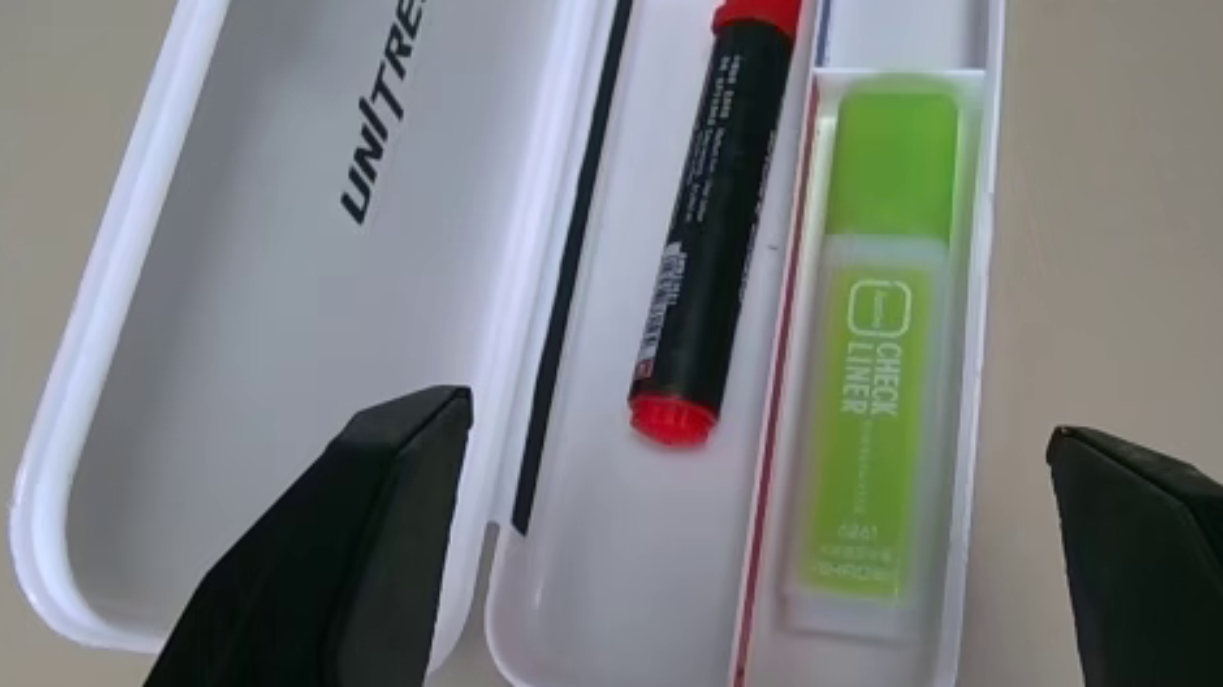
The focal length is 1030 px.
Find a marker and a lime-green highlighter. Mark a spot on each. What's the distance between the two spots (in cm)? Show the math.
Marker: at (683, 360), depth ≈ 20.1 cm
Lime-green highlighter: at (867, 529), depth ≈ 18.8 cm
Gap across the image ≈ 4.6 cm
Depth gap = 20.1 - 18.8 = 1.3 cm
Total distance = sqrt(gap across the image^2 + depth gap^2) = sqrt(4.6^2 + 1.3^2) = 4.8 cm
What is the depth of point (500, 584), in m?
0.199
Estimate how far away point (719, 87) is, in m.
0.220
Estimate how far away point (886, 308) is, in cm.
20.0
